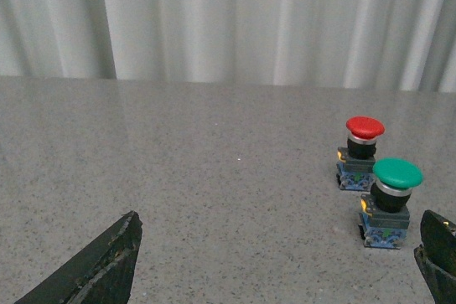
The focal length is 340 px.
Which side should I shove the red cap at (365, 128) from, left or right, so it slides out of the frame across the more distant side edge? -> Right
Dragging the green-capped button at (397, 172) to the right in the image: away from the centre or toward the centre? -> Away from the centre
